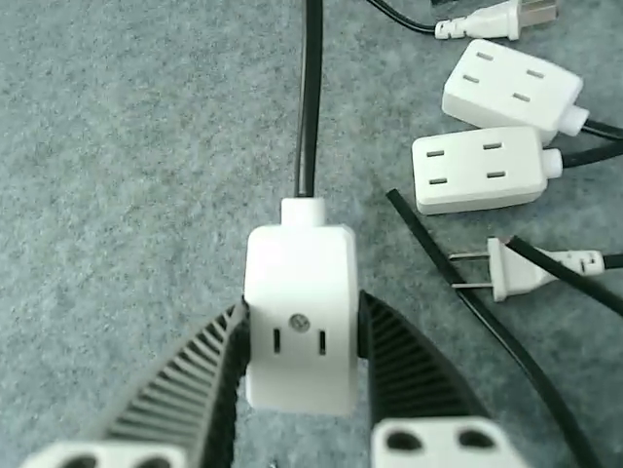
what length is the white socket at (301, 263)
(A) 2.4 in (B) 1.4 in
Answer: A
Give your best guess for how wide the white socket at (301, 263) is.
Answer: 1.2 in.
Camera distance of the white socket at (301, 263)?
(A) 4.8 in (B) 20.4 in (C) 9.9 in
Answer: A
